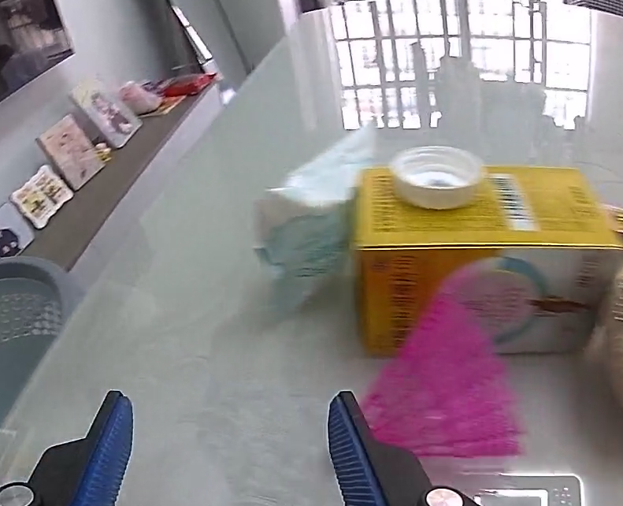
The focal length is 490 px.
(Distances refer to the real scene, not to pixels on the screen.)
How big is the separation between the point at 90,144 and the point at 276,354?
139.3 centimetres

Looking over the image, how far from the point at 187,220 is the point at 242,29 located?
7.085 feet

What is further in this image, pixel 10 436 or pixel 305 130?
pixel 305 130

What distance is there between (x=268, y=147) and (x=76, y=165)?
1050 mm

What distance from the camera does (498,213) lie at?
0.660 feet

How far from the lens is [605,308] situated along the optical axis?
18.8 cm

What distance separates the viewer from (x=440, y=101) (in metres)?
0.481

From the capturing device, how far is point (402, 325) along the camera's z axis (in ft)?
0.709

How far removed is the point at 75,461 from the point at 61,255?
1.078 m

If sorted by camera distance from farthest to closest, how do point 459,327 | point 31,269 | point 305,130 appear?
point 305,130 → point 31,269 → point 459,327

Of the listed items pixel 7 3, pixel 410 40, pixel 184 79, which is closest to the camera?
pixel 410 40

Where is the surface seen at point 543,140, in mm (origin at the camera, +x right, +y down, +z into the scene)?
(213, -103, 395)

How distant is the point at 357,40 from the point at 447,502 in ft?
2.458

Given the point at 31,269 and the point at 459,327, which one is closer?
the point at 459,327

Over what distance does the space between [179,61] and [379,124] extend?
1852mm

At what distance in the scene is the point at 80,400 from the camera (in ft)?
0.751

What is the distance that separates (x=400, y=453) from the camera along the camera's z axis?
0.301 ft

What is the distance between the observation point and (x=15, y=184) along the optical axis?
115.0 cm

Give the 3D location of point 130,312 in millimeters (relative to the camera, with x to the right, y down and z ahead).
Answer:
(-111, 36, 281)

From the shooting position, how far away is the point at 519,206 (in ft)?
0.668

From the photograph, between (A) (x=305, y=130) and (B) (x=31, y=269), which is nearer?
(B) (x=31, y=269)

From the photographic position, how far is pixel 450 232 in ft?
0.640

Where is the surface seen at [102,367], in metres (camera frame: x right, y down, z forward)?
(-0.116, 0.064, 0.247)
